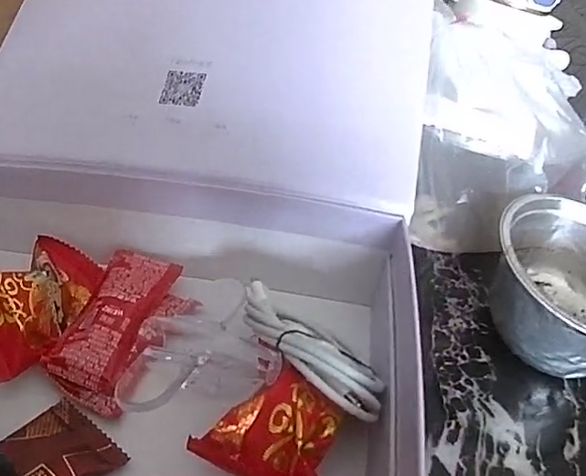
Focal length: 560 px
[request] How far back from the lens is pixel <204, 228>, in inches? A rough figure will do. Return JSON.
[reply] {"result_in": 10}
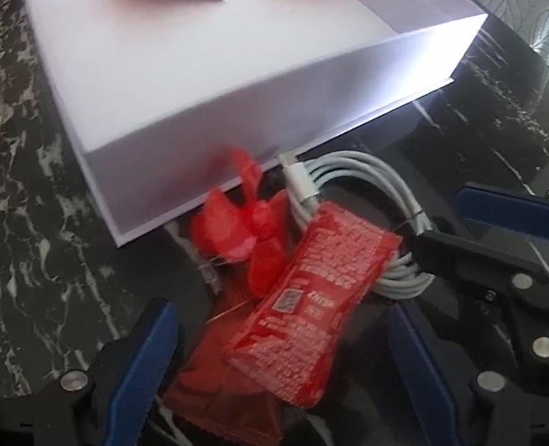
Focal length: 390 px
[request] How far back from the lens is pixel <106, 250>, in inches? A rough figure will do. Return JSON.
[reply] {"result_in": 6}
